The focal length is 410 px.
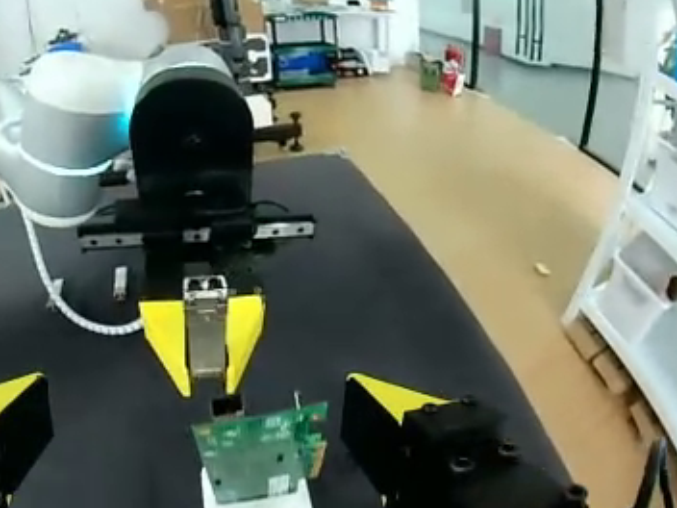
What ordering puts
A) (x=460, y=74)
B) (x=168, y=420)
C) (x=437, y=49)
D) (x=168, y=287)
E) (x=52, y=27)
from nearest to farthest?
(x=168, y=287)
(x=168, y=420)
(x=52, y=27)
(x=460, y=74)
(x=437, y=49)

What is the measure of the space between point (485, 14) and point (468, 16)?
0.228 metres

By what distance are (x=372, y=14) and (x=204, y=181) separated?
426.5 centimetres

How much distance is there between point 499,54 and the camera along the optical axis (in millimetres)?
3618

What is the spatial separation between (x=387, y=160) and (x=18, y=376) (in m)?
2.317

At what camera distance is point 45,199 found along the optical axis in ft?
0.985

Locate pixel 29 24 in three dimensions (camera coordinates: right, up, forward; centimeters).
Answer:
(-253.3, 208.6, 236.9)

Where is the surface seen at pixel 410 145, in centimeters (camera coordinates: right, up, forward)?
(50.5, 70.0, 262.3)

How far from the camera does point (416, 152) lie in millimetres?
2529

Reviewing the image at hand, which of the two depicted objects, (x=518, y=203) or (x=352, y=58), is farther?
(x=352, y=58)

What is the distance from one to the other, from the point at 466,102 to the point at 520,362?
2.818m

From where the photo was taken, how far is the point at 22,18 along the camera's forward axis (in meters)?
2.297

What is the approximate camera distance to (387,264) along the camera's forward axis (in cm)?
49.8

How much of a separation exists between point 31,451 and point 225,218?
16.0 cm

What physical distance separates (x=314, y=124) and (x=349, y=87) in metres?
1.051

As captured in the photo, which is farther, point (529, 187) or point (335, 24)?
point (335, 24)

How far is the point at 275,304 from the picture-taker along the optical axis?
17.19 inches

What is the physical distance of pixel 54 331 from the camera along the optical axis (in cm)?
36.6

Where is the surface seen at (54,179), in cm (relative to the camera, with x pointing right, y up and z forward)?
(-24.5, 6.6, 29.0)

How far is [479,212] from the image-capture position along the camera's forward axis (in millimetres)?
2022

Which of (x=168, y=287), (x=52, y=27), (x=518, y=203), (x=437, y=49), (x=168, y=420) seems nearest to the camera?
(x=168, y=287)

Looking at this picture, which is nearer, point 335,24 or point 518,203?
point 518,203

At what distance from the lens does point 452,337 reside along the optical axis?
1.346 ft
